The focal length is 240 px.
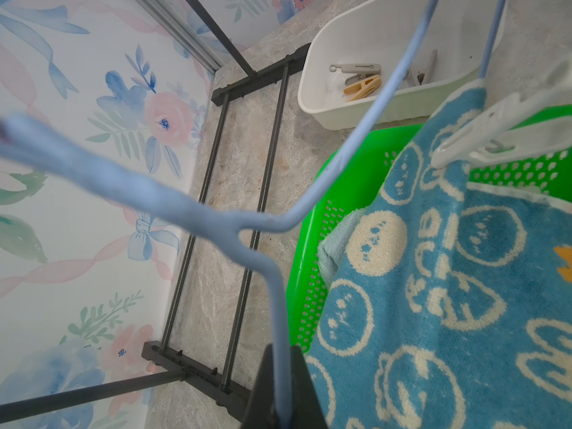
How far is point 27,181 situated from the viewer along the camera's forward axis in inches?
16.03

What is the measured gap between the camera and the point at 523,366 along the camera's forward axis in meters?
0.133

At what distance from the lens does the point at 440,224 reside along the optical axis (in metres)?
0.125

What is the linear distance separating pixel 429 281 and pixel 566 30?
341 mm

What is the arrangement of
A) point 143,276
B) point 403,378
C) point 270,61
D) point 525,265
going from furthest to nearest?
1. point 270,61
2. point 143,276
3. point 525,265
4. point 403,378

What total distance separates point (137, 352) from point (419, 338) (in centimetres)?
56.7

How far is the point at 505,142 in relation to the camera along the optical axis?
11.4 centimetres

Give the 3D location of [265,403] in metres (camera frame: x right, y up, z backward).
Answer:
(-0.006, -0.048, -0.065)

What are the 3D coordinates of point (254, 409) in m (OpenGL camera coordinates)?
(-0.008, -0.048, -0.063)

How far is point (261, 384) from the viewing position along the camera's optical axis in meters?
0.071

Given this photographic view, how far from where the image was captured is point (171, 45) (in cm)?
66.1

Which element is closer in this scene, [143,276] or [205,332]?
[205,332]

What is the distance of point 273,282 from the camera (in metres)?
0.054

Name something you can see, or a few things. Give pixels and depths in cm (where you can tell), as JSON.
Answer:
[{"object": "pale-blue wire hanger", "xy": [174, 200]}, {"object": "loose tan clothespin", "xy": [361, 87], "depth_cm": 37.5}, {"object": "loose grey clothespin", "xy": [355, 68], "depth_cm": 37.9}]

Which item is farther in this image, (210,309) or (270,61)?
(270,61)

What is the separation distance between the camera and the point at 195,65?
0.713 meters

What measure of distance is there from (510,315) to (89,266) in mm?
596

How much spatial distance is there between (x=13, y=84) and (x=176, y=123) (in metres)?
0.284
